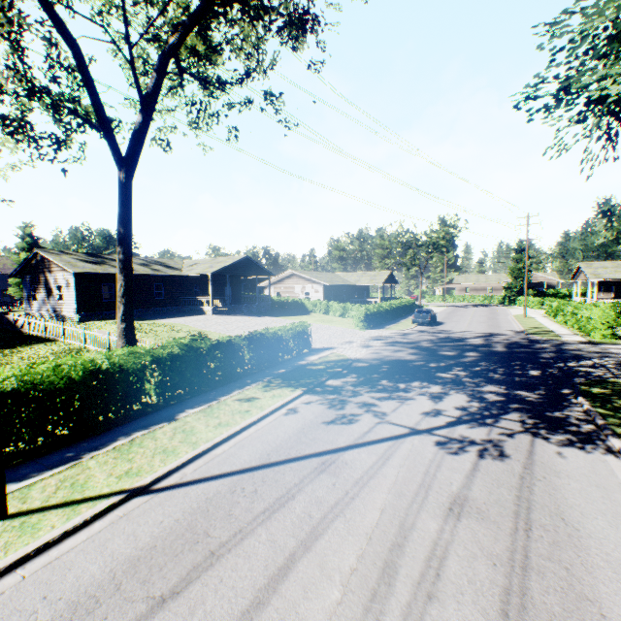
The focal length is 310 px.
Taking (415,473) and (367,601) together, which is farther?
(415,473)

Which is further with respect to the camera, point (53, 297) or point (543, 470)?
point (53, 297)

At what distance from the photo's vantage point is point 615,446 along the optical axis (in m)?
7.54

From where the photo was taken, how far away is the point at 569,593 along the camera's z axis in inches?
158

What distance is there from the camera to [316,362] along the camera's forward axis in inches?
642

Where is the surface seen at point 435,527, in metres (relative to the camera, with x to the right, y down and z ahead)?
(2.07, 3.60, 5.16)

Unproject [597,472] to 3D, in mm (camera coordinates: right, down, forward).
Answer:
(6107, 3441, 6613)

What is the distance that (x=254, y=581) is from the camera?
4.25 m

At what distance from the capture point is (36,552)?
188 inches

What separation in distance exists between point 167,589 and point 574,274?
2241 inches

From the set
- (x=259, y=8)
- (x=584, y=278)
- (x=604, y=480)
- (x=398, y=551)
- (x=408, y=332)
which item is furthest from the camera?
(x=584, y=278)

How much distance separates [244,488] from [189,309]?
30.3 meters

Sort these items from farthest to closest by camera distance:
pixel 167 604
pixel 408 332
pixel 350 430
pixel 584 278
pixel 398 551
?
1. pixel 584 278
2. pixel 408 332
3. pixel 350 430
4. pixel 398 551
5. pixel 167 604

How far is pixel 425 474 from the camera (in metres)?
6.59

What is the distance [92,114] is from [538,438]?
17372 millimetres

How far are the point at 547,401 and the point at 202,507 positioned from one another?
1128 cm

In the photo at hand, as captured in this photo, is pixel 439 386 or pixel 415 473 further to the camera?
pixel 439 386

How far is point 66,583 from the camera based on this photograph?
14.1 feet

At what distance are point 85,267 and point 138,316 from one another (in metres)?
5.79

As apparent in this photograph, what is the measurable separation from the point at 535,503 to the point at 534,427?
12.2ft

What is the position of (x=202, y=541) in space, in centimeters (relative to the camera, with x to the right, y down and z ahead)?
(-172, 369, 495)

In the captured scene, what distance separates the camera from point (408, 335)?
82.9 ft

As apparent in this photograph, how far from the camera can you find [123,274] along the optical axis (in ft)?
38.2
